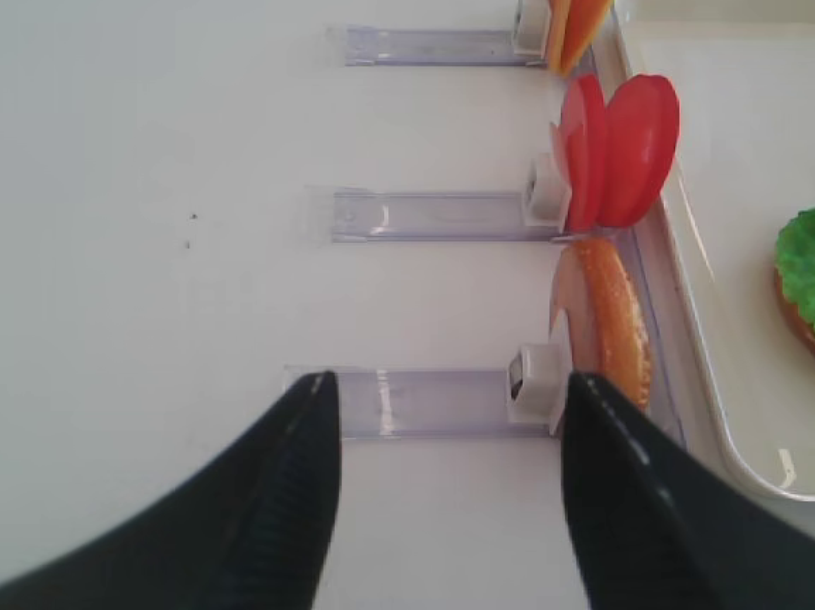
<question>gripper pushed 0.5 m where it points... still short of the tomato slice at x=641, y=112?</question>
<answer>No.</answer>
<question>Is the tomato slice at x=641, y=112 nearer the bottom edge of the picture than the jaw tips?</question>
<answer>No.</answer>
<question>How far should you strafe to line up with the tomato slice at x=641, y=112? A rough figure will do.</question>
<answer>Right by 0.10 m.</answer>
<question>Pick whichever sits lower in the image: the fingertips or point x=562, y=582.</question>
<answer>Point x=562, y=582.</answer>
